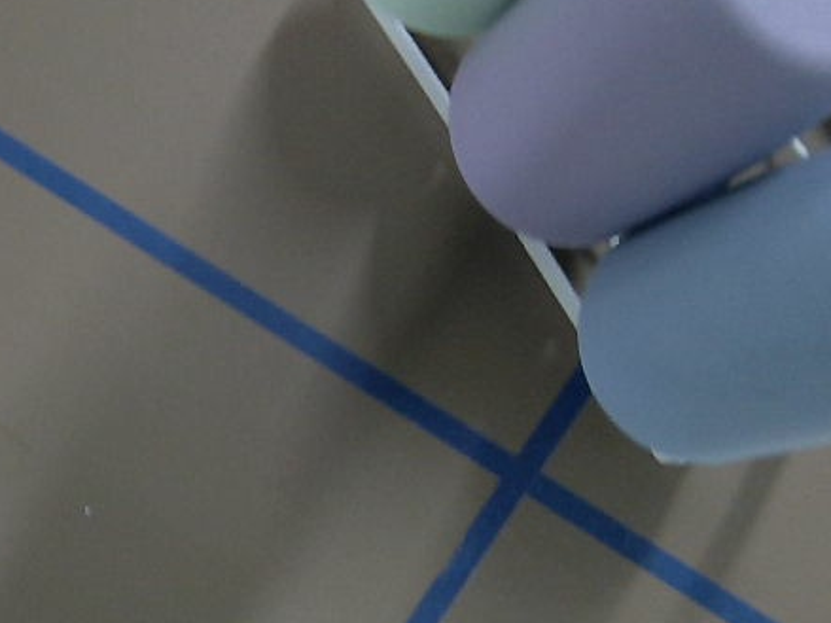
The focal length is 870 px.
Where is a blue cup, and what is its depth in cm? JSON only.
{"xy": [750, 326], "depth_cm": 19.8}
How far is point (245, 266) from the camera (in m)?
0.323
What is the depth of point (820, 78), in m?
0.171
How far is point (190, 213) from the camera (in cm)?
32.4
